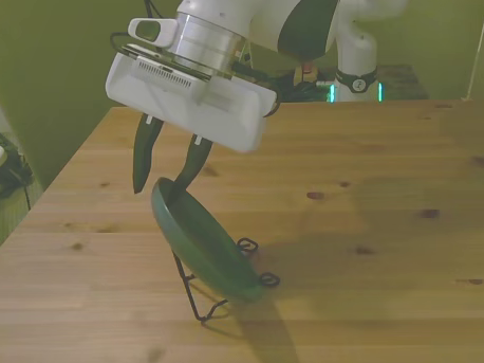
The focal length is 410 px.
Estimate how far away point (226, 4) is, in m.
0.450
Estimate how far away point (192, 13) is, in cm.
44.8
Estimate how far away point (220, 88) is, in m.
0.473
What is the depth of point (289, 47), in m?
0.531
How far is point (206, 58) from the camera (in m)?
0.454
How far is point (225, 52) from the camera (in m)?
0.462
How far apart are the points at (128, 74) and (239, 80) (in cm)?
13.6
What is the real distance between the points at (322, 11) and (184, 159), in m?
0.248
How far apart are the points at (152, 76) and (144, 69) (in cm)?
1.4
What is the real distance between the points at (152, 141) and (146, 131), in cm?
1.5
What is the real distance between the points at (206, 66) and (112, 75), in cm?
12.8
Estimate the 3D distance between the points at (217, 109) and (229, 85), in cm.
3.2
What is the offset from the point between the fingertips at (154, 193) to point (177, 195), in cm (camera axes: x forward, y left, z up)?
-1.8, -3.3, 0.0
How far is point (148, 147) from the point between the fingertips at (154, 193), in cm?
5.8
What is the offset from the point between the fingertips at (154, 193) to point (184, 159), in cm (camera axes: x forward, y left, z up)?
-2.2, -4.3, 4.3
